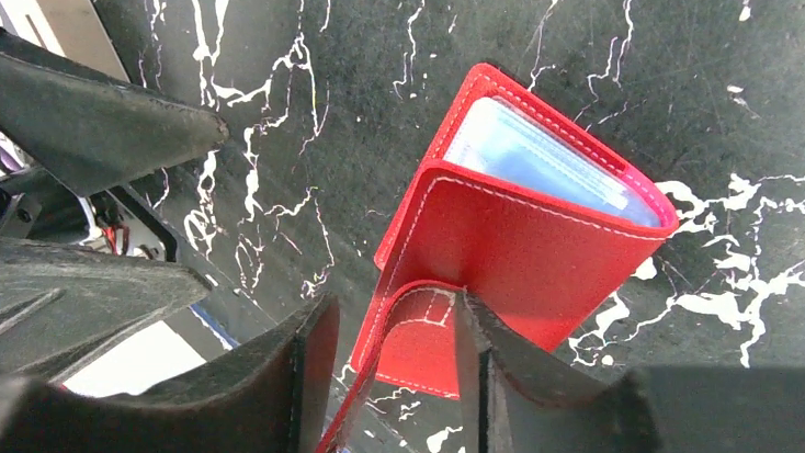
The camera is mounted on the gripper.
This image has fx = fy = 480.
From this vantage point, how far off is the card holder at x=487, y=235? Measure in mm. Estimated at 131 mm.
Sideways distance, fingertips to the card holder at x=487, y=235? Measure in mm. That's 27 mm right.
